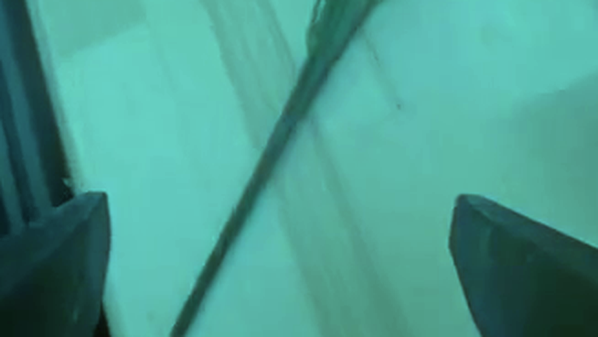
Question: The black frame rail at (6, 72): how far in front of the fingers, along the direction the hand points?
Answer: 13.8 cm.

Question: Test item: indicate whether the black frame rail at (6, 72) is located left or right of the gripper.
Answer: Left.

